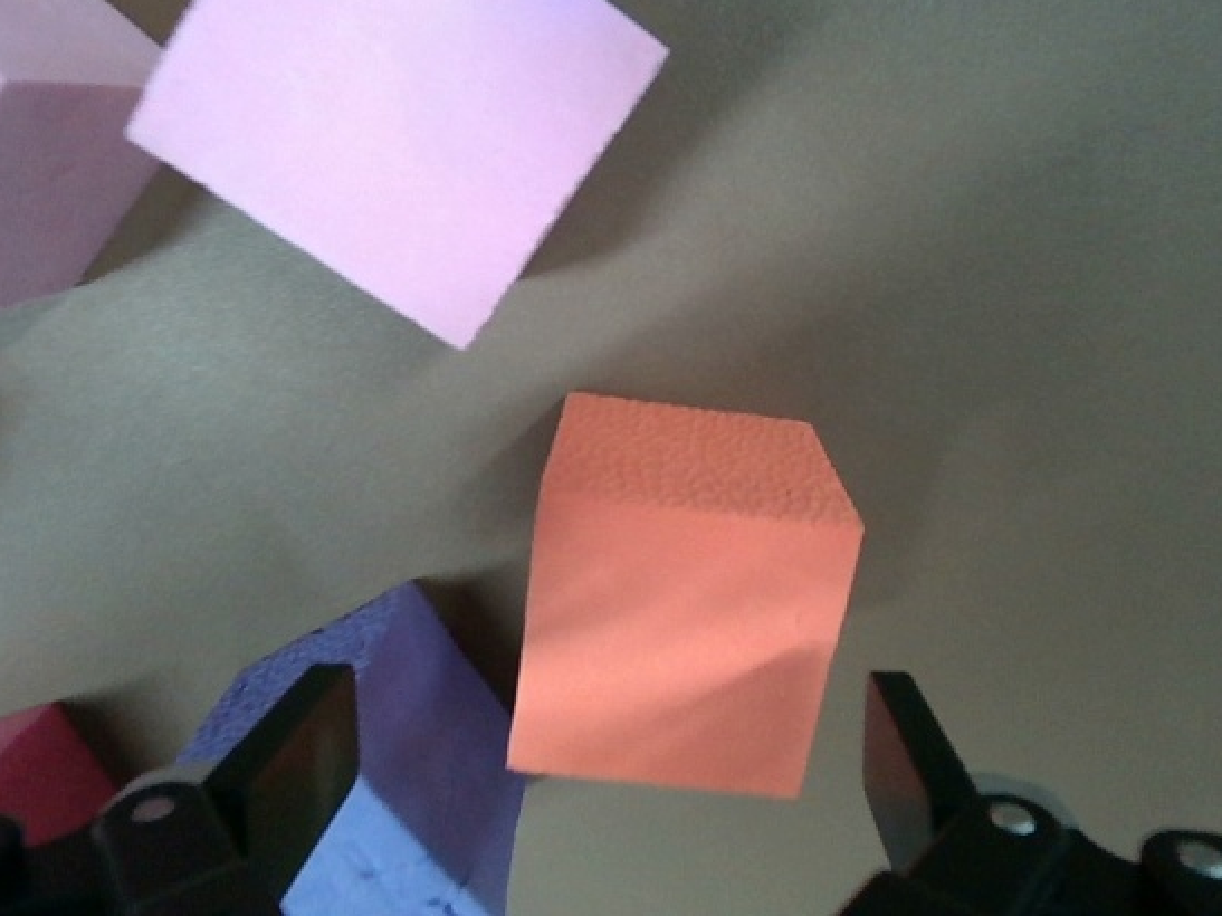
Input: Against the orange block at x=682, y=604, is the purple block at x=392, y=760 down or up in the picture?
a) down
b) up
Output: a
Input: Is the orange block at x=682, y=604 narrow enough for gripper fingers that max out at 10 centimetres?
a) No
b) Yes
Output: b
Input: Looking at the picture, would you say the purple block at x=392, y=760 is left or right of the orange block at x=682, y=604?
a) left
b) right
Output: a
